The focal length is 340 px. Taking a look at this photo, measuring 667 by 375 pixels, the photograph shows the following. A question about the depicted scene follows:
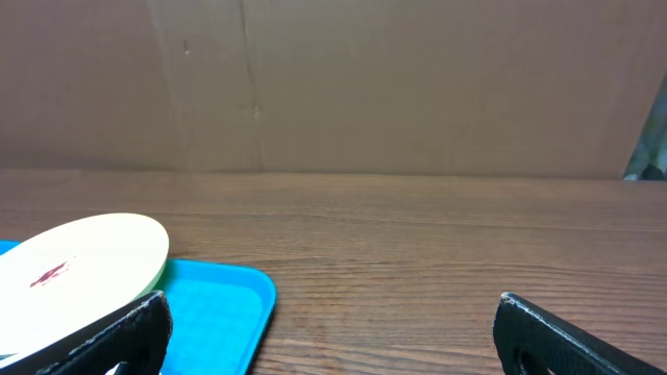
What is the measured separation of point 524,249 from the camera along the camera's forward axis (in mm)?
411

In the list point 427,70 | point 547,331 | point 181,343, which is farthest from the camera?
point 427,70

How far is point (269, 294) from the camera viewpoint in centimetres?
33.8

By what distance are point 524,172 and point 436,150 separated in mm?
158

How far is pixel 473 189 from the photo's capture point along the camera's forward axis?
0.553 metres

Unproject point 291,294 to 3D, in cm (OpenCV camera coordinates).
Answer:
(-4.1, 11.3, 35.3)

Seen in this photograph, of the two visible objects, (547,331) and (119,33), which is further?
(119,33)

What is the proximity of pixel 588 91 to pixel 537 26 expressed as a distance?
0.131 m

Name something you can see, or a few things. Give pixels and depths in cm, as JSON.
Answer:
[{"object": "cardboard wall", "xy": [418, 84], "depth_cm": 53.1}, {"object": "white plate", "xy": [72, 272], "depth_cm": 36.9}]

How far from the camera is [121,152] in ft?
2.131

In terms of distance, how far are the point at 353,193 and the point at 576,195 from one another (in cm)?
34.9

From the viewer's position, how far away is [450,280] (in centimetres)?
36.6

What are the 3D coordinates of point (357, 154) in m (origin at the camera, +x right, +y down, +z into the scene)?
(0.049, -0.056, 0.599)

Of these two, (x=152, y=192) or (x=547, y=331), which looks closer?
(x=547, y=331)

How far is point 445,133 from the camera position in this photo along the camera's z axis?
0.563 meters

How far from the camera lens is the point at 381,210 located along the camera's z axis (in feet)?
1.640

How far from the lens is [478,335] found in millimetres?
302

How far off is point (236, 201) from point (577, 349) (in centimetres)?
51.3
